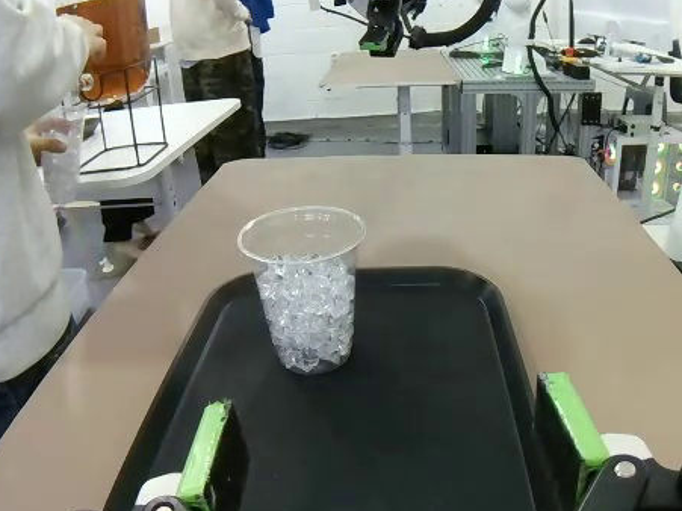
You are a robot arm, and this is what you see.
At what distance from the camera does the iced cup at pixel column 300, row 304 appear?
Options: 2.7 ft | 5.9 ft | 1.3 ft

1.3 ft

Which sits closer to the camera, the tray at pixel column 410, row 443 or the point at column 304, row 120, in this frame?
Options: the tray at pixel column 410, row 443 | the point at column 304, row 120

the tray at pixel column 410, row 443

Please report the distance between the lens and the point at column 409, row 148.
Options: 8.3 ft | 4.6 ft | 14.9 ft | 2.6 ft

8.3 ft

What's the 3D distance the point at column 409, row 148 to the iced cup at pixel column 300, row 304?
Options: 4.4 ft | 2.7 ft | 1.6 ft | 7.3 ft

7.3 ft

